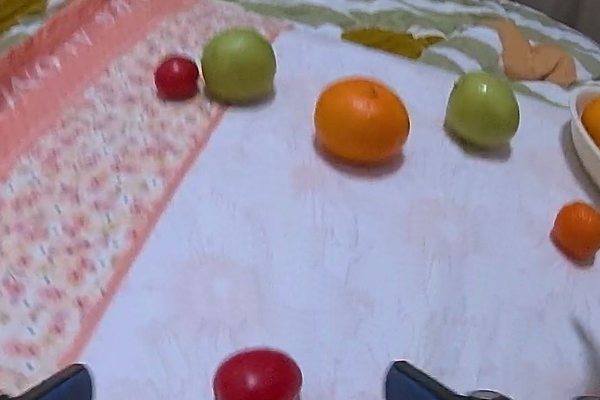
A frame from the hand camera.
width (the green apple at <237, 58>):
0.051 m
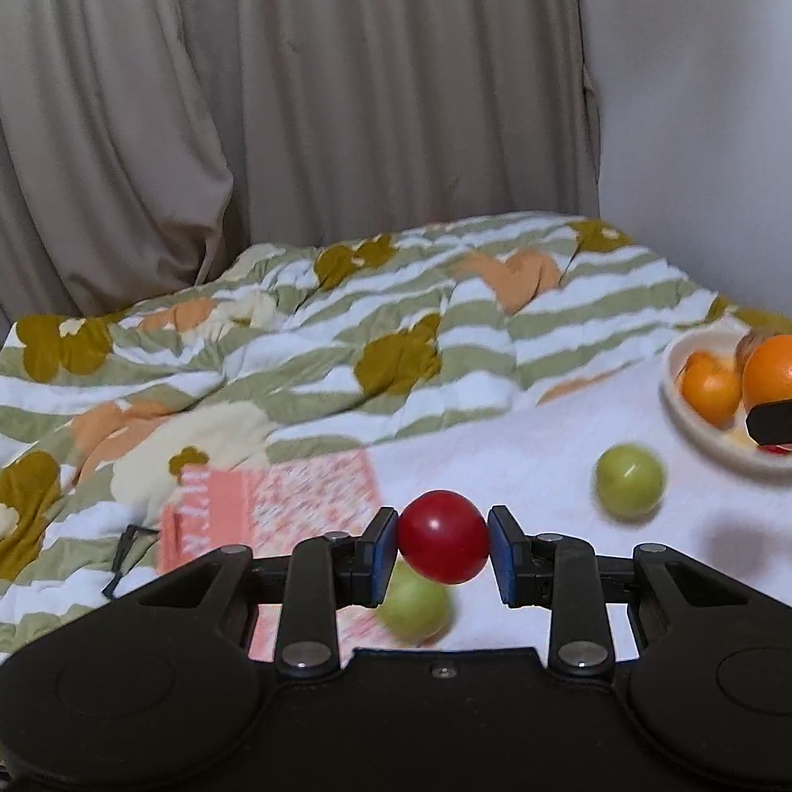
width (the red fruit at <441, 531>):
0.028 m
